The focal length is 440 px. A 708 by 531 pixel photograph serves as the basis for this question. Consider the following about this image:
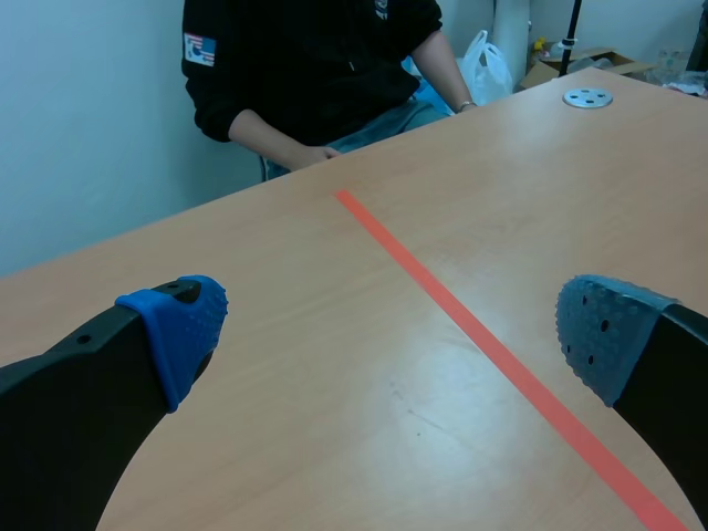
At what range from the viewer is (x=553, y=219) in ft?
1.689

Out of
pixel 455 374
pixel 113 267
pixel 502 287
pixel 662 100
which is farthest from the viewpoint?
pixel 662 100

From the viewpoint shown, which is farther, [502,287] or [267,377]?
[502,287]

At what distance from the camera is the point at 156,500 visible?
32.9 centimetres

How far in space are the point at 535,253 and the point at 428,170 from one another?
0.215 metres

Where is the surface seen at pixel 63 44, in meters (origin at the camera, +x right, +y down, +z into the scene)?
(-0.521, -0.406, 0.763)

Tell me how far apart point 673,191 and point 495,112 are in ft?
1.031

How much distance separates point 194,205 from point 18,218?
35.9 cm

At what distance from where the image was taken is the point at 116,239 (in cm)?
59.6

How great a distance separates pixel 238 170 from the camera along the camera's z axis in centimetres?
113.1

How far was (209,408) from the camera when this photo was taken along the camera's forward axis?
38.2 cm

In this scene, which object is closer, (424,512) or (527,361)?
(424,512)

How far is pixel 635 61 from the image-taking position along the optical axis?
7.399ft

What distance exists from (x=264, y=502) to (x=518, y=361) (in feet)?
0.778

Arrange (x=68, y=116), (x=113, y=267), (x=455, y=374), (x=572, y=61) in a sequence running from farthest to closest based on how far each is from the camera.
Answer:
(x=572, y=61)
(x=68, y=116)
(x=113, y=267)
(x=455, y=374)

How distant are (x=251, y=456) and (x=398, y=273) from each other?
235 mm

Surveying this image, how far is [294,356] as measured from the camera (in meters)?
0.413

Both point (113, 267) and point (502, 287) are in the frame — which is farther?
point (113, 267)

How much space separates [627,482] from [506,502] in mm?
86

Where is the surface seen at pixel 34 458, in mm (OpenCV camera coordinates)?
(-46, 26, 61)

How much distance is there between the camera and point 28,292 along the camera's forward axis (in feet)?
1.754

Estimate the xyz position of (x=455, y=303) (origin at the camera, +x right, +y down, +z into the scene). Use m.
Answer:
(0.098, 0.030, 0.437)

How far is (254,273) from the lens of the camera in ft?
1.659
